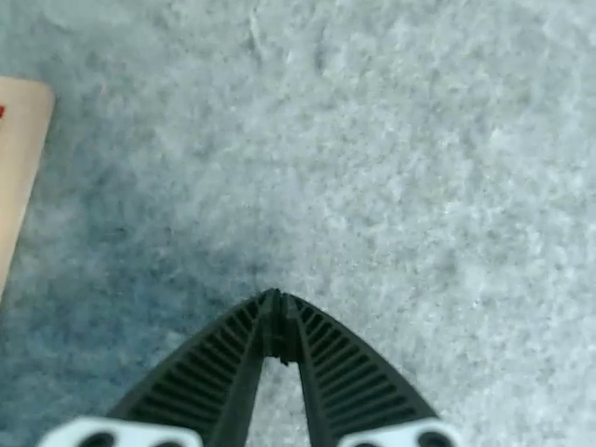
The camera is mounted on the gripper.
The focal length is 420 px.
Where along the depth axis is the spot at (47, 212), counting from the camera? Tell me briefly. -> Looks like 5.4 inches.
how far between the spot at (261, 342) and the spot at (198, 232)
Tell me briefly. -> Estimated: 1.8 inches.
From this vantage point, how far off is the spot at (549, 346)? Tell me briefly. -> It's roughly 5.2 inches from the lens.
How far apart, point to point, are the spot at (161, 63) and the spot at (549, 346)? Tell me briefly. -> roughly 6.2 inches
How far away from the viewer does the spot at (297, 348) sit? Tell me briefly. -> I'd say 4.3 inches.
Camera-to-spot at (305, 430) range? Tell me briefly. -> Its depth is about 5.0 inches.
